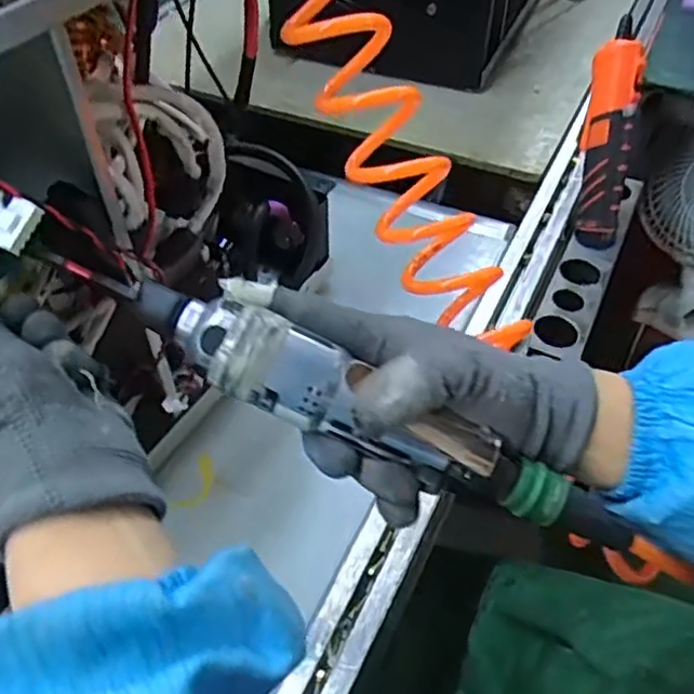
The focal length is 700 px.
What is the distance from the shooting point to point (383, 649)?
22.60 inches

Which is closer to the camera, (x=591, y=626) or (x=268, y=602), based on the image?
(x=268, y=602)

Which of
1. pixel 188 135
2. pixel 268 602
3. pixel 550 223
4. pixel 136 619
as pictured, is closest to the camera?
pixel 136 619

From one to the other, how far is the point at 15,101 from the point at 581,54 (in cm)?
78.3

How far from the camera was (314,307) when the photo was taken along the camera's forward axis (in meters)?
0.331

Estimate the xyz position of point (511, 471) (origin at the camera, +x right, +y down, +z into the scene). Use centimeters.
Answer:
(7.7, 5.8, 32.3)

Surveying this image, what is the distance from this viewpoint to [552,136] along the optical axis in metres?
0.788

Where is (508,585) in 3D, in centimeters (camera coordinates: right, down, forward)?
(13.4, 19.8, 57.8)

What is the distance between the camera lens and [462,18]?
793 mm

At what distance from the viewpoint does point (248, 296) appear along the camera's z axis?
0.327 m

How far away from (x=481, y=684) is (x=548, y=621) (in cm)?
7.7

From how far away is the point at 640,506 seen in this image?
334 millimetres

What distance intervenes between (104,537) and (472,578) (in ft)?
1.409

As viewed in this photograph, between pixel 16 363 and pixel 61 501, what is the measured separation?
0.184ft

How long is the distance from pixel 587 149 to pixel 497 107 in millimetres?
172

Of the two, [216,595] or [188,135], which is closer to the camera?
[216,595]

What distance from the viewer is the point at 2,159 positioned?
14.56 inches

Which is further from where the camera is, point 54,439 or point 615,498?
point 615,498

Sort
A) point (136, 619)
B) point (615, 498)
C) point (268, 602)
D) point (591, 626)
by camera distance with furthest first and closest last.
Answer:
point (591, 626)
point (615, 498)
point (268, 602)
point (136, 619)

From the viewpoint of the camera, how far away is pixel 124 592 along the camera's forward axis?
20.8 centimetres

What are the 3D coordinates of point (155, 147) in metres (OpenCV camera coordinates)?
(-0.112, -0.116, 0.405)

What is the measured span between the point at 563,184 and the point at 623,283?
40.5cm

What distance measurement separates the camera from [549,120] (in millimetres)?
808
